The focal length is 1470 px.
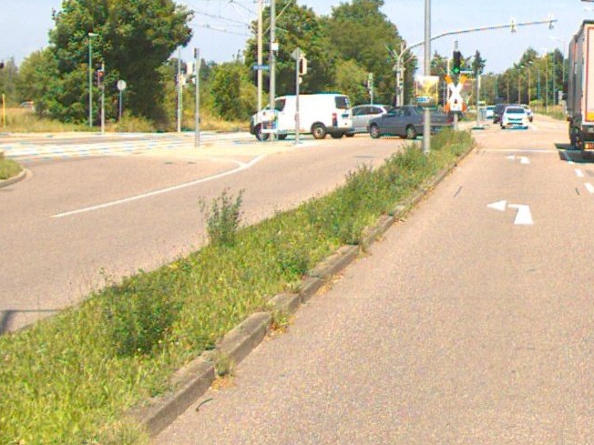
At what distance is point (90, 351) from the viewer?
8.57 m

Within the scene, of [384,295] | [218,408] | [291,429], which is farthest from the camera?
[384,295]

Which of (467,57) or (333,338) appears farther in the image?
(467,57)

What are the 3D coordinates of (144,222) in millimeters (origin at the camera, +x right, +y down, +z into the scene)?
(-1995, -17, 20226)

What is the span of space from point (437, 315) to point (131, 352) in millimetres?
3048

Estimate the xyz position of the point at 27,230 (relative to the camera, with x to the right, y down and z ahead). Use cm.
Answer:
(-334, 7, 1938)

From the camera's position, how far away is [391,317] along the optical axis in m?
10.9

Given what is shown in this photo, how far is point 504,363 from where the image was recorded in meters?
8.85

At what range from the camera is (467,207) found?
22.5 metres

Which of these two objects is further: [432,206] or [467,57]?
[467,57]

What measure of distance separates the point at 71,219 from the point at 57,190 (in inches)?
305

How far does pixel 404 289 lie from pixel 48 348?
14.2ft

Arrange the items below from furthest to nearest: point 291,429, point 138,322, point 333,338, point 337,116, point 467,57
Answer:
point 337,116
point 467,57
point 333,338
point 138,322
point 291,429

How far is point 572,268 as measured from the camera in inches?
555

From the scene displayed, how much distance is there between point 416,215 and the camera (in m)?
20.8

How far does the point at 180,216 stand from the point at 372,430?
47.2 ft

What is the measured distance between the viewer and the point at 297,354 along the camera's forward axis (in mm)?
9304

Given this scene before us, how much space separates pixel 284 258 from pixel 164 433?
525 cm

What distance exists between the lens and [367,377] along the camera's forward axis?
842cm

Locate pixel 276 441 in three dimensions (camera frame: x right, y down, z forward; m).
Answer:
(-0.08, 0.95, 6.90)

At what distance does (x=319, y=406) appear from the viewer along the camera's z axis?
304 inches

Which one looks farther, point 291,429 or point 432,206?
point 432,206

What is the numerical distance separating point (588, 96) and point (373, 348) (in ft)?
102
